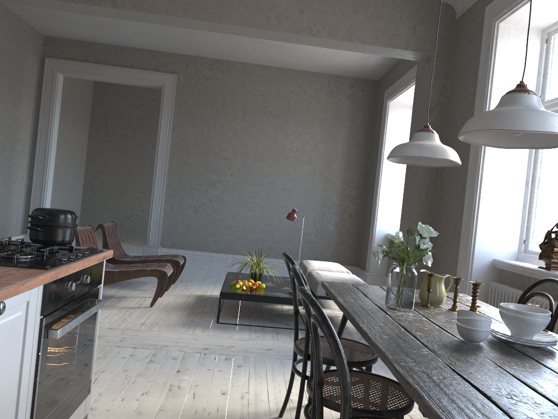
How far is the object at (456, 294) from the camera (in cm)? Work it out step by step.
Endpoints: (458, 277), (452, 311)
True size ≈ 16.8 cm
Size in the image = √((458 - 452)² + (311 - 277)²) = 35 px
Focal length ≈ 480 px
Distance from the camera = focal length × true size / size in the image = 480 × 16.8 / 35 = 230.4 cm
